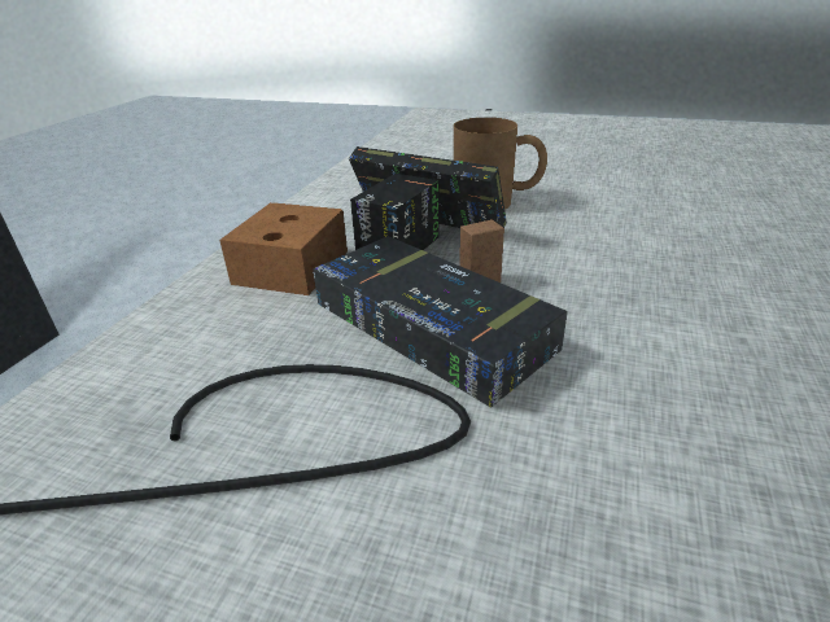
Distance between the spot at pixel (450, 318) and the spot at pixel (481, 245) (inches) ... 4.1 inches
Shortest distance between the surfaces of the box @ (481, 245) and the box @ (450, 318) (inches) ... 0.8 inches
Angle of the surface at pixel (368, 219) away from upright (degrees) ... 0 degrees
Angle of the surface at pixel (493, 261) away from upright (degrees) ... 0 degrees
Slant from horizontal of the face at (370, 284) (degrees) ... 0 degrees
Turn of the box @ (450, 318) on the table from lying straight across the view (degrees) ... 45 degrees
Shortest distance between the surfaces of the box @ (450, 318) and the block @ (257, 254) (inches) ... 0.8 inches
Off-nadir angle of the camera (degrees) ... 57 degrees
